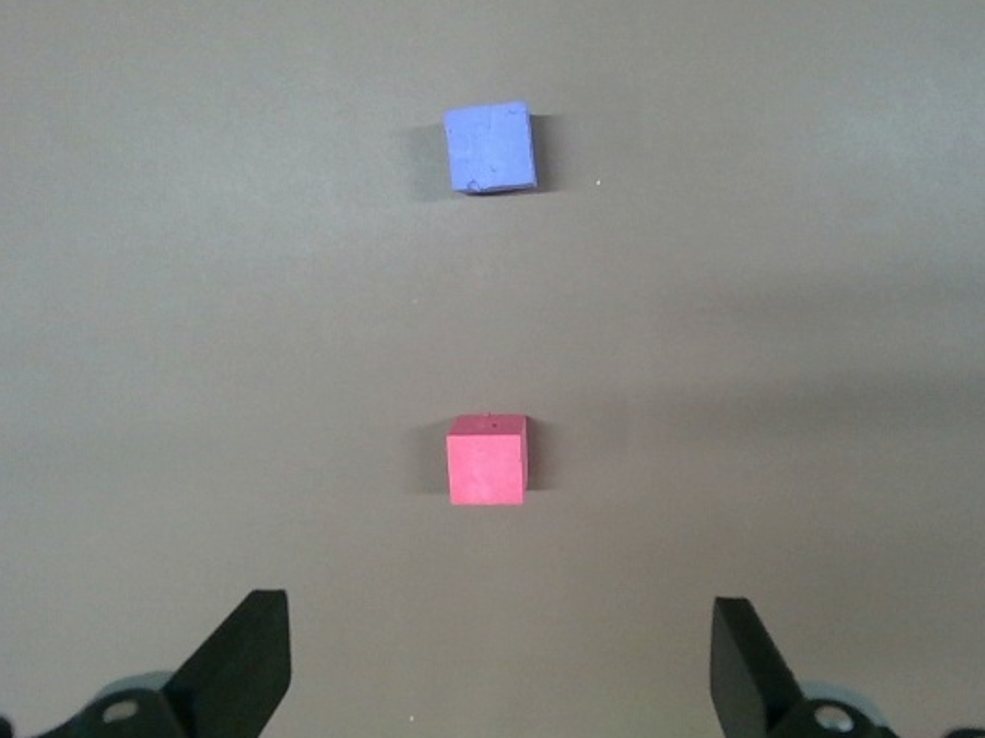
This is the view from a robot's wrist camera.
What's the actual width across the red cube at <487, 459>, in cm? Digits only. 6.6
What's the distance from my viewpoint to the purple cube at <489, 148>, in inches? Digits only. 20.8
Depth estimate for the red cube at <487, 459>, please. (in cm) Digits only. 57.8
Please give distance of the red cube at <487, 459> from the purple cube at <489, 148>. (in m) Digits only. 0.241
